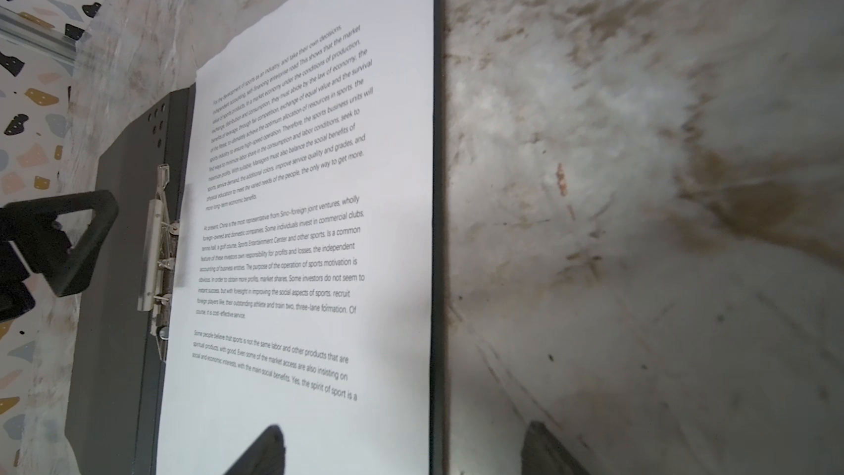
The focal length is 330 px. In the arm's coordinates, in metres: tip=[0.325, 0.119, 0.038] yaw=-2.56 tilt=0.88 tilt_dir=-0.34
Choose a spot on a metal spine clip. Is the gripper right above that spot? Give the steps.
Metal spine clip: pixel (162, 228)
Where the gripper would land: (439, 422)
Error right in the picture ~ -0.213 m
Error up in the picture ~ 0.093 m
Picture right, in the arm's axes = (cos(yaw), sin(yaw)) = (cos(-2.56), sin(-2.56)) = (-0.836, -0.549)
Picture up, in the arm's axes = (-sin(yaw), cos(yaw)) = (0.549, -0.836)
Move = error right * picture right + error up * picture up = -0.213 * (-0.836, -0.549) + 0.093 * (0.549, -0.836) = (0.229, 0.039) m
Goal = tip + move = (0.325, 0.119) + (0.229, 0.039) = (0.554, 0.158) m
Length of the move = sqrt(0.229**2 + 0.039**2) = 0.232 m
Lined up (within 0.02 m)? 0.232 >= 0.02, so no
